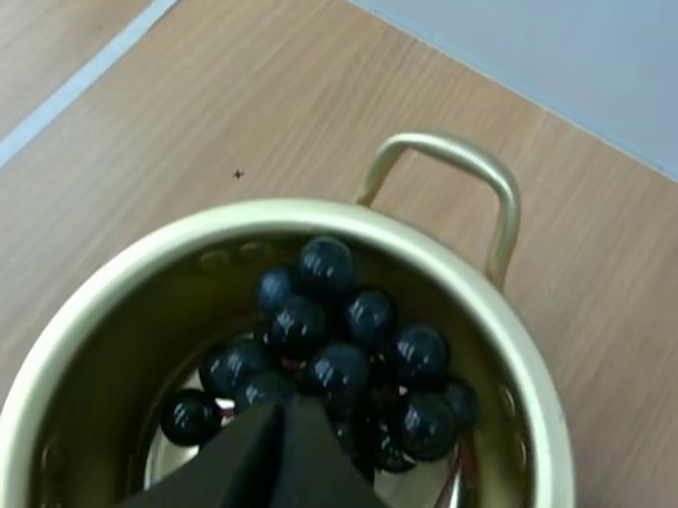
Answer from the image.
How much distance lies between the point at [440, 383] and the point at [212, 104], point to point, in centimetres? about 19.0 cm
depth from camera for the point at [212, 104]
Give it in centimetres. about 30.1 cm
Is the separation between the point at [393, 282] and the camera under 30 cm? yes
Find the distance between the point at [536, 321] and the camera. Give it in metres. about 0.248 m
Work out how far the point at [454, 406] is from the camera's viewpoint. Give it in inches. about 7.0 in
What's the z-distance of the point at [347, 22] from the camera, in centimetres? about 31.6 cm
